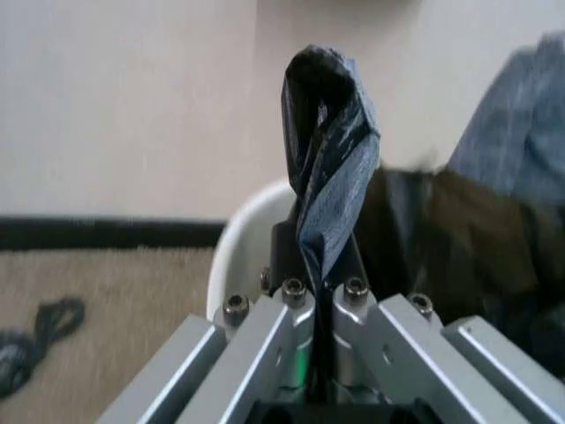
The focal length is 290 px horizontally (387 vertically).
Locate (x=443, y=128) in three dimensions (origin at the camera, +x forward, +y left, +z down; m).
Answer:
(0.579, -0.330, -0.130)

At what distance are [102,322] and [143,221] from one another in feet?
0.475

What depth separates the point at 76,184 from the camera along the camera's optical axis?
1.516ft

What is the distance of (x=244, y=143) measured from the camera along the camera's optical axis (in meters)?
0.497

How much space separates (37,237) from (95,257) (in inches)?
3.59

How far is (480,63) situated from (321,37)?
12.48 inches

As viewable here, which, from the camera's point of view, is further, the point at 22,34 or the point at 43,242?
the point at 43,242

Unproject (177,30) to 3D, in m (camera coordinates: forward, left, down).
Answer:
(0.394, 0.143, -0.191)

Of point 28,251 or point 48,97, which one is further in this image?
point 28,251

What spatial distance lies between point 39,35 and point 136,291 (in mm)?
301

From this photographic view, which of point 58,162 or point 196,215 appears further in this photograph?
point 196,215

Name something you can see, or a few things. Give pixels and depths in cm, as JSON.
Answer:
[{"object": "bin", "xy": [238, 243], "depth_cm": 22.5}]

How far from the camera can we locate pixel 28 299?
432 millimetres

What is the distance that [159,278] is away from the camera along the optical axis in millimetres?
509

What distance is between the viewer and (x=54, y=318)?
1.381 ft

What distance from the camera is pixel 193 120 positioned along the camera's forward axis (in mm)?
459

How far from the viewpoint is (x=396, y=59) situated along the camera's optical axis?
48.8 centimetres

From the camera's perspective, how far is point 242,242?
0.231 m
